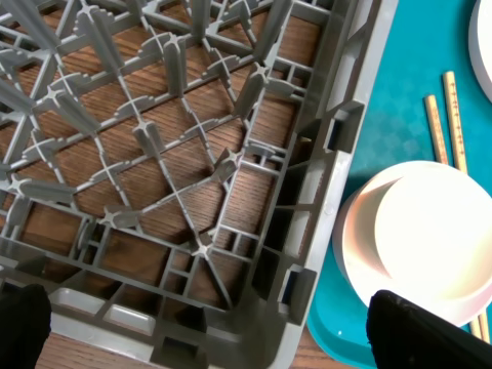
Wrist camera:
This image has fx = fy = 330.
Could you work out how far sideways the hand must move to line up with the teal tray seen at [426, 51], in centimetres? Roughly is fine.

19 centimetres to the right, more or less.

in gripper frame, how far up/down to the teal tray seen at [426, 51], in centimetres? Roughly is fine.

It's 5 centimetres up.

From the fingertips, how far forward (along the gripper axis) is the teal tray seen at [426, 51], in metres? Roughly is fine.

I'd say 0.24 metres.

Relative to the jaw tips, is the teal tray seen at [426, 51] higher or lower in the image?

In the image, the teal tray seen at [426, 51] appears higher than the jaw tips.

